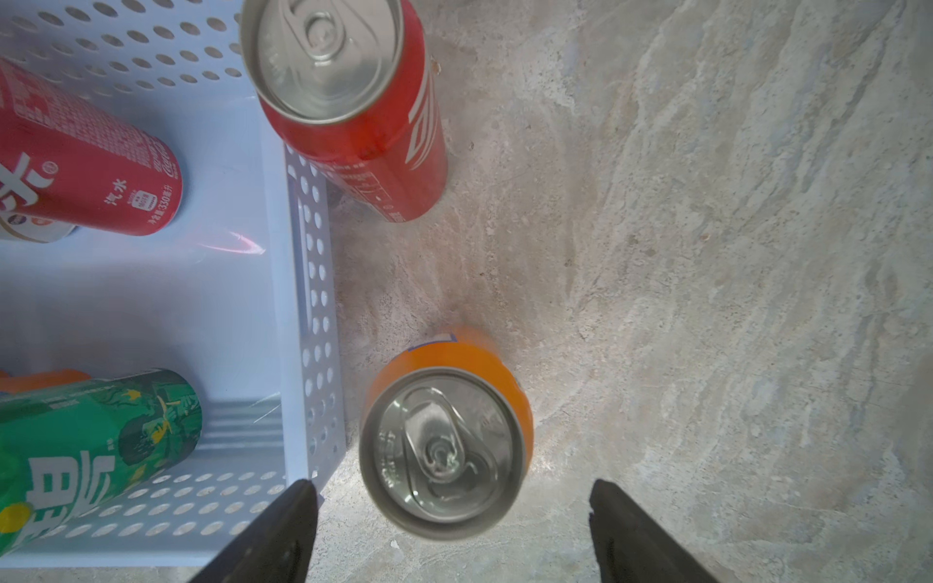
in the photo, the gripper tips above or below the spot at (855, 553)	above
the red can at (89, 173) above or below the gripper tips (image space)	above
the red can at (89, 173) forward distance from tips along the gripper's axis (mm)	117
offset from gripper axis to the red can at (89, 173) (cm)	left: 19.0; up: 7.1
